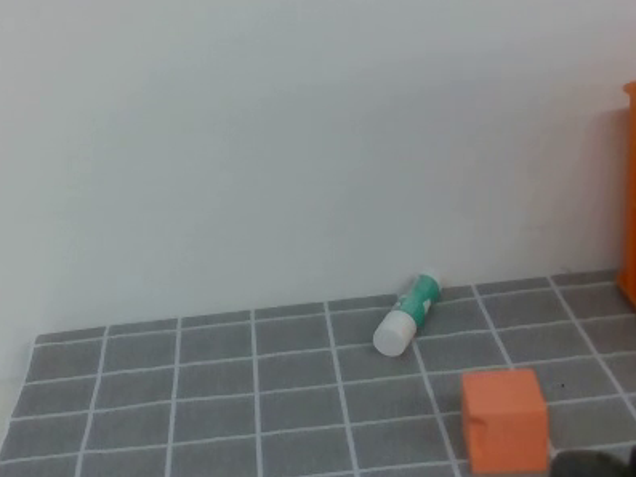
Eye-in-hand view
the spot at 223,12 distance to camera	577 mm
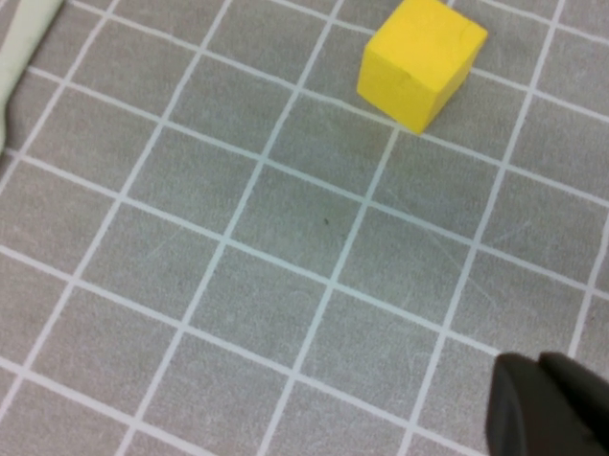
the yellow cube at pixel 421,60 distance to camera	231 mm
